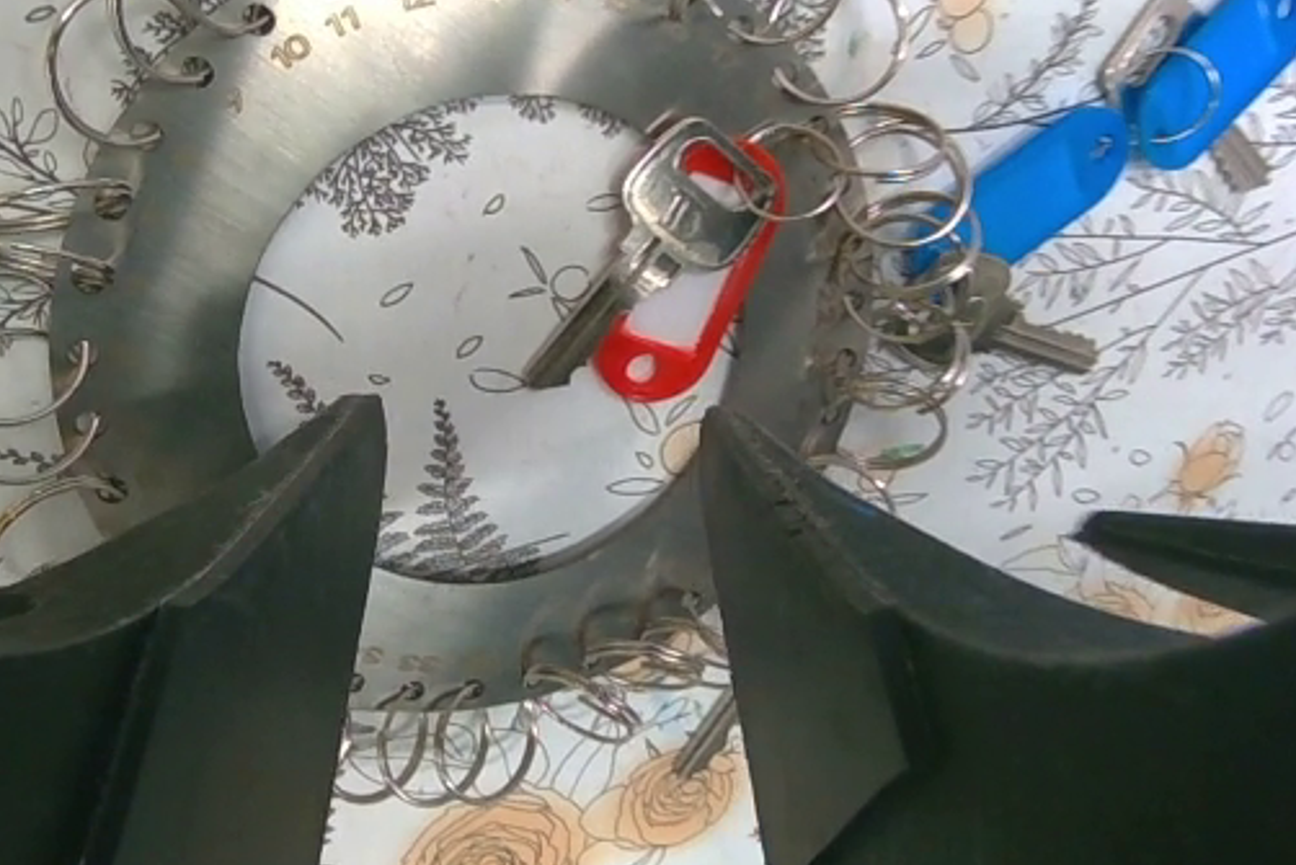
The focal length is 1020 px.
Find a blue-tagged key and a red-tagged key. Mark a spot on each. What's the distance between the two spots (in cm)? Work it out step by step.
Blue-tagged key: at (1036, 189), depth ≈ 18.9 cm
Red-tagged key: at (646, 370), depth ≈ 18.1 cm
Gap across the image ≈ 8.1 cm
Depth gap = 18.9 − 18.1 = 0.8 cm
Distance = √(gap across the image² + depth gap²) = √(8.1² + 0.8²) = 8.1 cm
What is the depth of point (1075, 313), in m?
0.207
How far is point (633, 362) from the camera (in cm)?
18.0
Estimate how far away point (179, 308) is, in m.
0.155
